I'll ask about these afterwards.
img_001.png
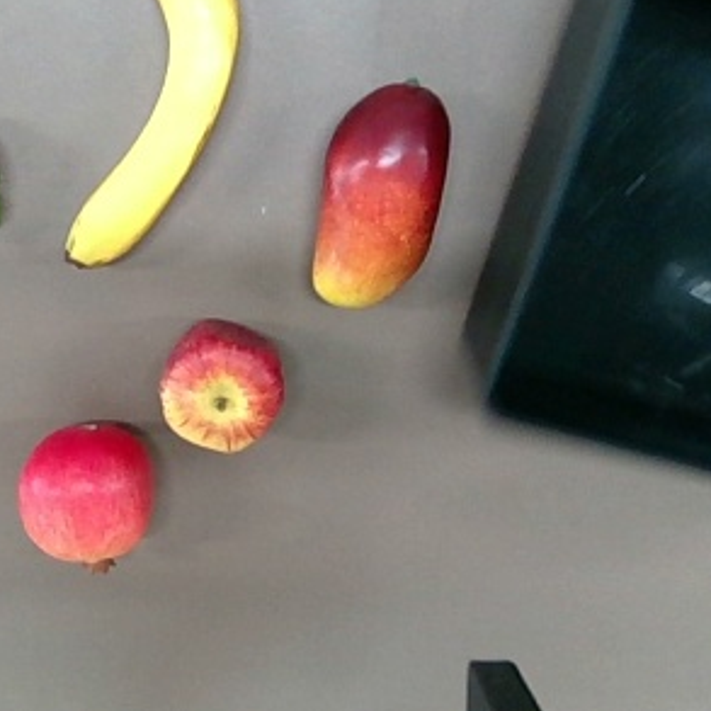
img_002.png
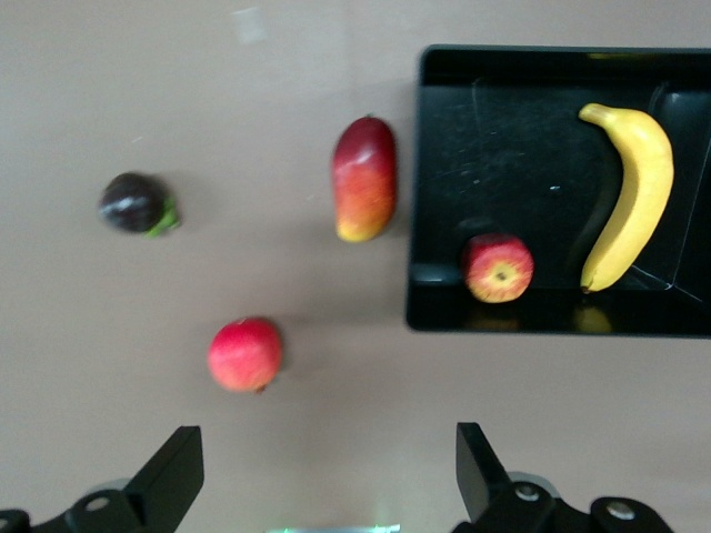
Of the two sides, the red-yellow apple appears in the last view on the right.
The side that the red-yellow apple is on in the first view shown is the left.
